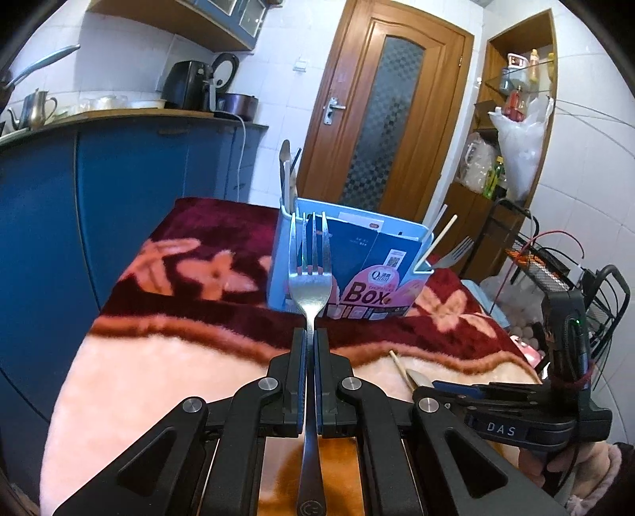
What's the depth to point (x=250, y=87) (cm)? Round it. approximately 121 cm
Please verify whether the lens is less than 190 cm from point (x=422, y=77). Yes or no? yes
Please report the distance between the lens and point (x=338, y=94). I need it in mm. approximately 1171 mm
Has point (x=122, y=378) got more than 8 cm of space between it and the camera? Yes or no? yes
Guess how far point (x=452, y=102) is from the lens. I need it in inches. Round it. approximately 42 in
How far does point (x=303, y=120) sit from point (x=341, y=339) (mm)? approximately 1460 mm
